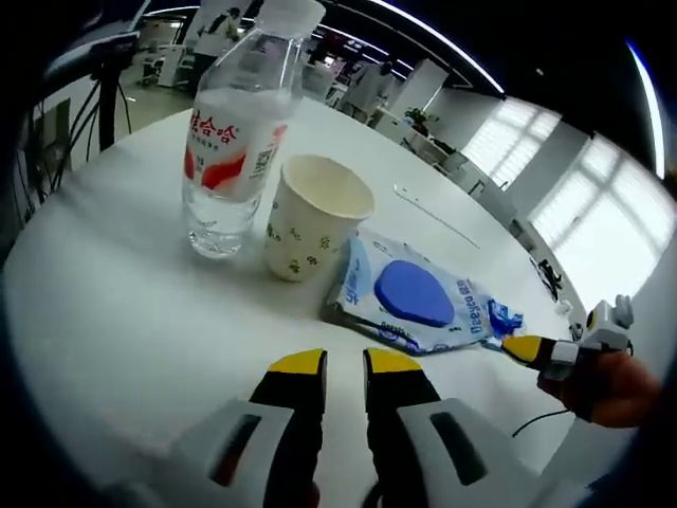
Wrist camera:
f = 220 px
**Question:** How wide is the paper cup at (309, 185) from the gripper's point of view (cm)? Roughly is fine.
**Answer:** about 5 cm

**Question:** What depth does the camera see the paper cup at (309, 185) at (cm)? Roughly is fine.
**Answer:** about 16 cm

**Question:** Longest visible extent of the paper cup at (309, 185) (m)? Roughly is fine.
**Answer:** about 0.10 m

